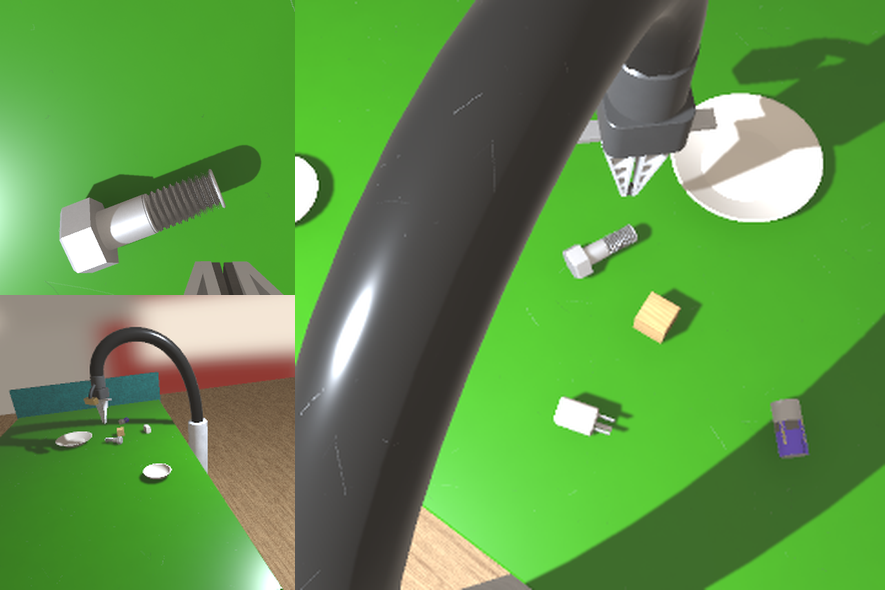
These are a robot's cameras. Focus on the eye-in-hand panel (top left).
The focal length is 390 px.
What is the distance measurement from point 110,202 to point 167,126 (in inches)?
1.94

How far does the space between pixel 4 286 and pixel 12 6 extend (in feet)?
0.48

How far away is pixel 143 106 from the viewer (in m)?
0.19

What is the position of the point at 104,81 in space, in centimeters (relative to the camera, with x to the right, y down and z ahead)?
(-2.1, -3.2, 19.2)

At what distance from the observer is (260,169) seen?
197 mm

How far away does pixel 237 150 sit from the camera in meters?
0.20

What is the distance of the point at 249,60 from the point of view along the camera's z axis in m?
0.19

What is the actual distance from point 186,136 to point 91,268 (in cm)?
7.7

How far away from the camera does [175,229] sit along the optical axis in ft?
0.67

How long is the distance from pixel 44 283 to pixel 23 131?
8.3cm

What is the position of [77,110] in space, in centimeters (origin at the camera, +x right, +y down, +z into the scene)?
(-3.5, -1.9, 19.6)

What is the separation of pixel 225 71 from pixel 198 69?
0.01 metres

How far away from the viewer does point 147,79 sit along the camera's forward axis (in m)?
0.19

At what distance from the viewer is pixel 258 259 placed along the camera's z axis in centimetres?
20.6

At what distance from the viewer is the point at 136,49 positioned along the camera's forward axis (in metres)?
0.19

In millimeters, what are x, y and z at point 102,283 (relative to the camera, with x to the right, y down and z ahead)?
(-24, 73, 213)

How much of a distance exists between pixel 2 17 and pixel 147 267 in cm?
14.5

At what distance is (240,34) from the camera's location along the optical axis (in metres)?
0.18
